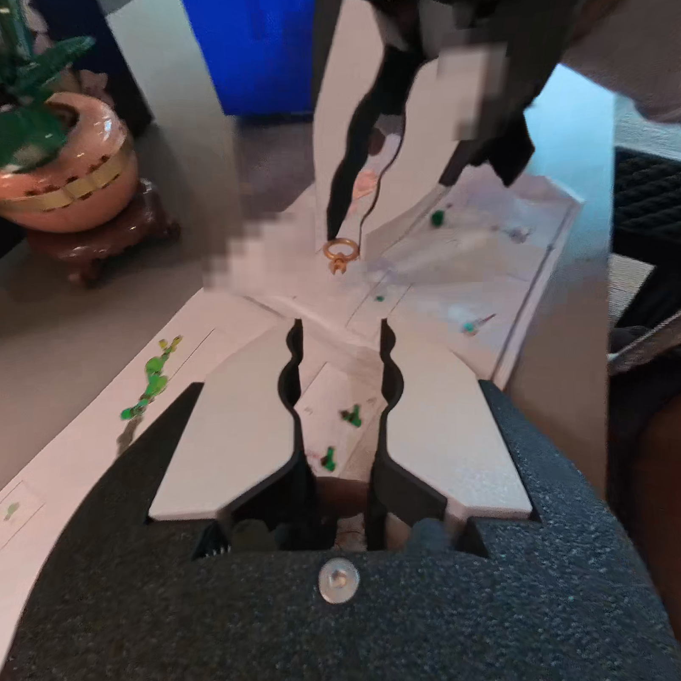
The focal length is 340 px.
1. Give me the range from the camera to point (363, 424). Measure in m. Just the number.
0.169
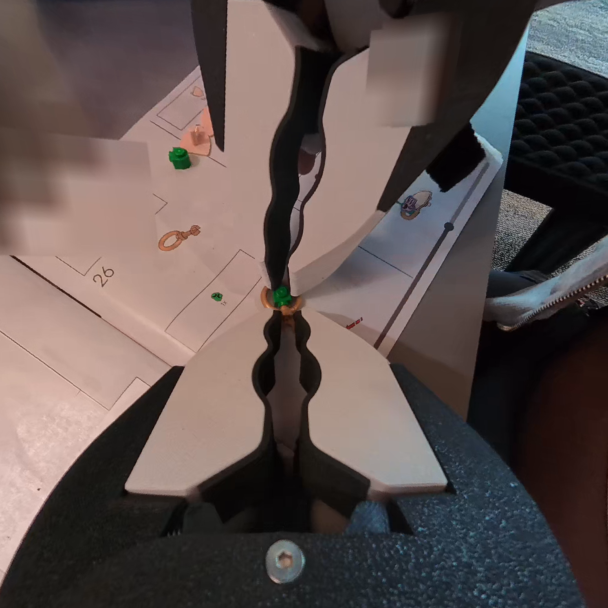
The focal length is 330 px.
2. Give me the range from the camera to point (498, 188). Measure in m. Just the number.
0.191
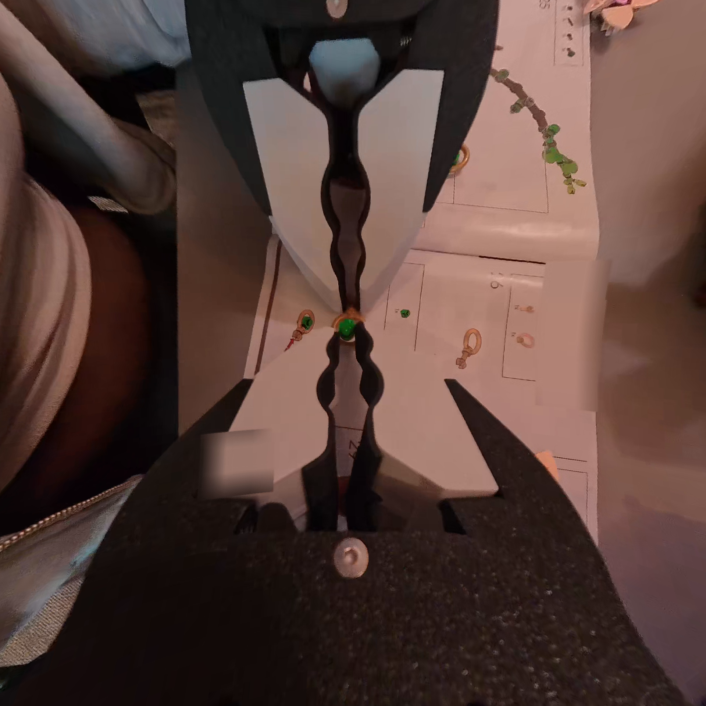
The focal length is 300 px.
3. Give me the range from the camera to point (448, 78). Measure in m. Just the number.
0.093
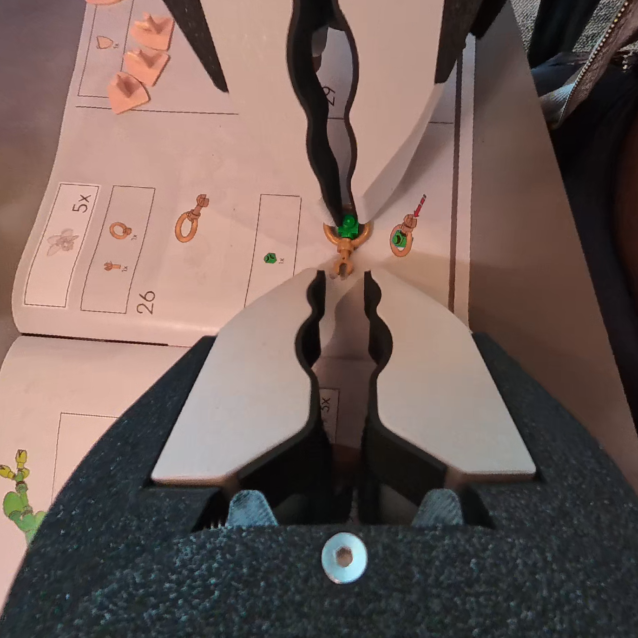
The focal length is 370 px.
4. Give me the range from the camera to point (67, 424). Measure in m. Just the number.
0.153
